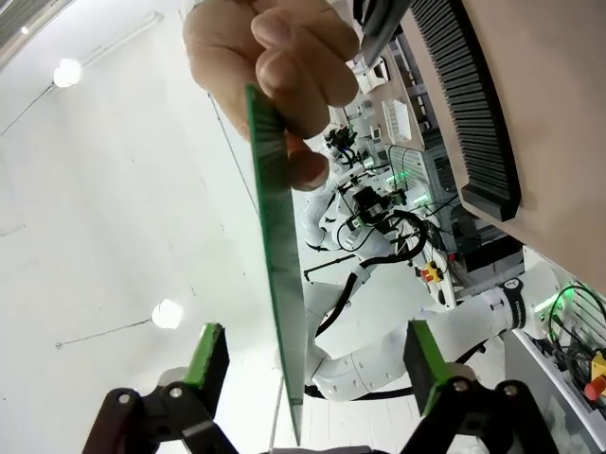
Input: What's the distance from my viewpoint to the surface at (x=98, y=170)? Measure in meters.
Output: approx. 4.51 m
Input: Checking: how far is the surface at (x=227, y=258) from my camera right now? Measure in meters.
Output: approx. 5.27 m
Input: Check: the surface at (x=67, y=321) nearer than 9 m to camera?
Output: yep
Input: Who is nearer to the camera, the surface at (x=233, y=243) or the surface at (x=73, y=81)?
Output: the surface at (x=73, y=81)
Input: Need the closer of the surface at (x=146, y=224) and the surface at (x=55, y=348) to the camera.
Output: the surface at (x=55, y=348)
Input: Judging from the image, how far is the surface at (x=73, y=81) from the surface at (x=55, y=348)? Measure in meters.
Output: approx. 3.37 m
